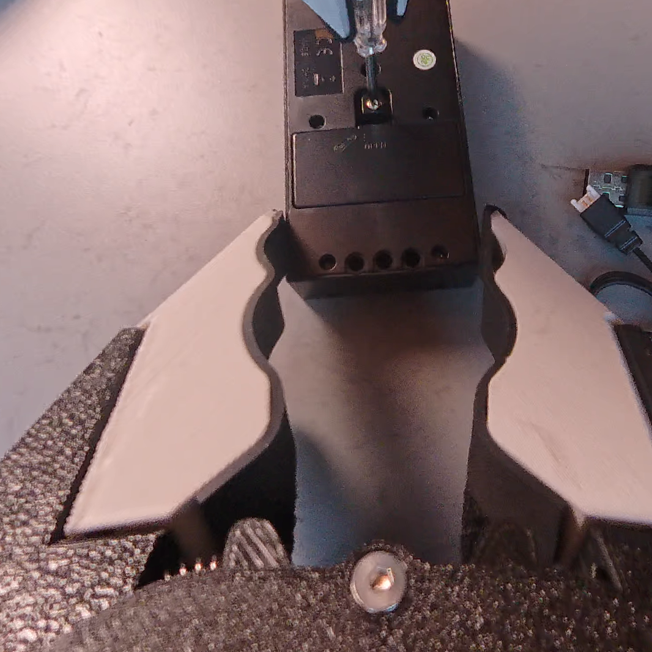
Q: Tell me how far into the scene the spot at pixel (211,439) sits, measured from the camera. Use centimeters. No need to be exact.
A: 8
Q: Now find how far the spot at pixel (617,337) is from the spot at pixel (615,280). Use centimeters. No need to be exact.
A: 7
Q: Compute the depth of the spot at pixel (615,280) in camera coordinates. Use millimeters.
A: 143
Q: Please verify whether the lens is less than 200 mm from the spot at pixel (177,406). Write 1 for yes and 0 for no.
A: 1
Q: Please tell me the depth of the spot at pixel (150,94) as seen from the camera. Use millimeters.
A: 186
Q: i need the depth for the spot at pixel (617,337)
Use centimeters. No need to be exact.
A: 9
